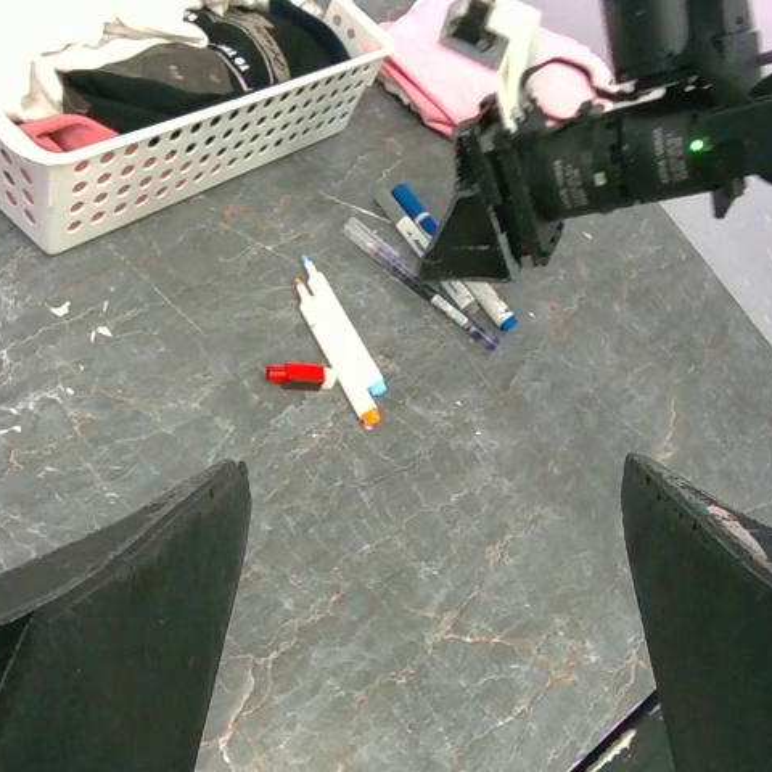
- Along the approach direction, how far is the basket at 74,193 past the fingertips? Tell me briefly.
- 22.8 cm or so.
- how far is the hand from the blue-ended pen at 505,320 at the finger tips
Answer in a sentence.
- That's about 38.0 cm.
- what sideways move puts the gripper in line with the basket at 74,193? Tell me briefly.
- Just about 18.9 cm to the left.
